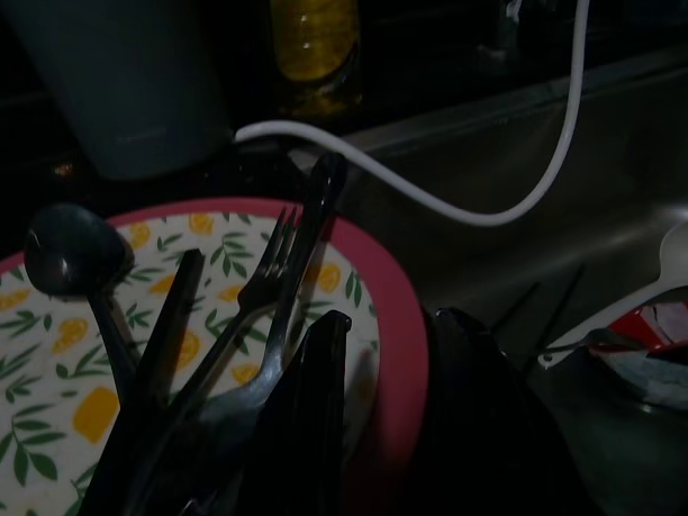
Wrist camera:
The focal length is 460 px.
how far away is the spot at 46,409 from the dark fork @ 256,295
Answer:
Roughly 7.9 cm
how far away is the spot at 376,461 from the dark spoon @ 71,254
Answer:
Roughly 15.9 cm
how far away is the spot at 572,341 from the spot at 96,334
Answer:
Roughly 40.2 cm
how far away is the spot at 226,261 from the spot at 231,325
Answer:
Roughly 4.7 cm
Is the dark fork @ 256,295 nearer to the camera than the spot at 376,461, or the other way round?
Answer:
The spot at 376,461
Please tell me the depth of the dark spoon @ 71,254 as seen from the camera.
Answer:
Roughly 19.1 cm
